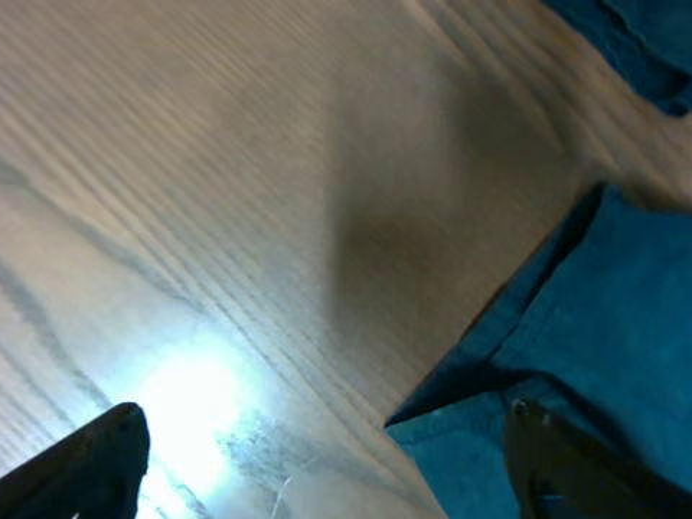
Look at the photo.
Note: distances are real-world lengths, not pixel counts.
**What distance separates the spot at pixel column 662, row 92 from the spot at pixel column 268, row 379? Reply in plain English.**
I get 0.25 m.

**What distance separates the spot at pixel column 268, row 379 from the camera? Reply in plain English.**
0.23 m or so.

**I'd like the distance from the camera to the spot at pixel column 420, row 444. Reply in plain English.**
About 0.23 m.

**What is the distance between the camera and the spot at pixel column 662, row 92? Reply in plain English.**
It's about 0.24 m away.

